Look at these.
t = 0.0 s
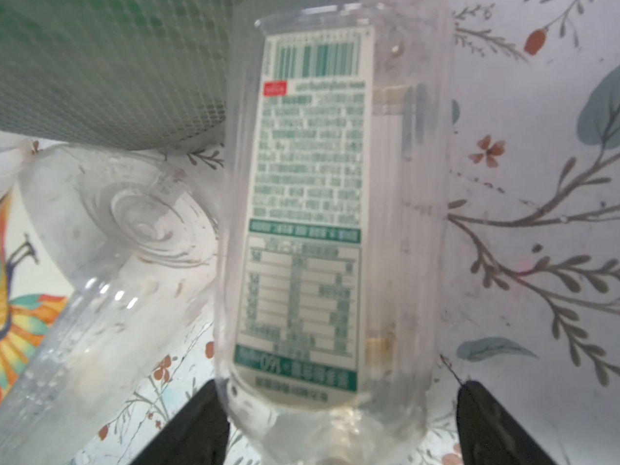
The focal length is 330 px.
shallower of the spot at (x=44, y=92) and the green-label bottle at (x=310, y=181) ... the green-label bottle at (x=310, y=181)
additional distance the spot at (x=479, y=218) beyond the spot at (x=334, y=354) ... 4 cm
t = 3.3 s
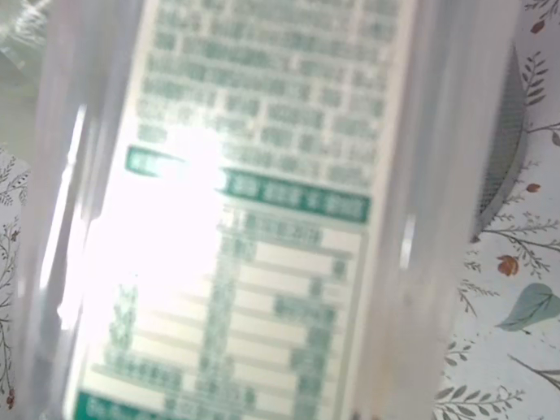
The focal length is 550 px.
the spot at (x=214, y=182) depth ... 6 cm
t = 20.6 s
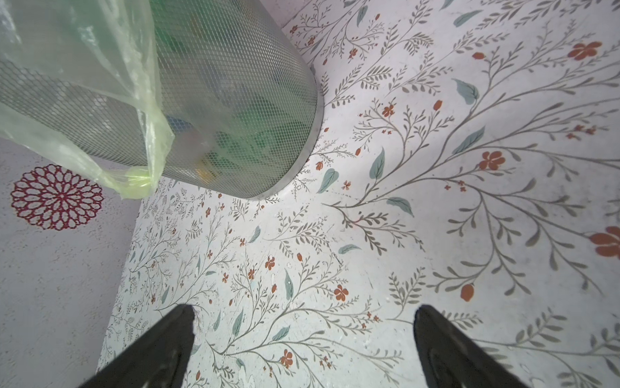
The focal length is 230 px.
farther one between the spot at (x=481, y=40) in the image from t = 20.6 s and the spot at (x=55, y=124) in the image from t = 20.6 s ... the spot at (x=481, y=40) in the image from t = 20.6 s
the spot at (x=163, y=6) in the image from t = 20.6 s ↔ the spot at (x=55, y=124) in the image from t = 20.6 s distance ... 11 cm
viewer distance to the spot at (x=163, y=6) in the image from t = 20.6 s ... 15 cm
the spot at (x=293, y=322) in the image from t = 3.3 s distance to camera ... 6 cm
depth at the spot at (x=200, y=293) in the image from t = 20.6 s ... 36 cm
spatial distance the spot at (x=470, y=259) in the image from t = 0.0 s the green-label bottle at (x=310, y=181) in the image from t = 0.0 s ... 7 cm
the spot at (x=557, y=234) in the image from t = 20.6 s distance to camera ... 15 cm
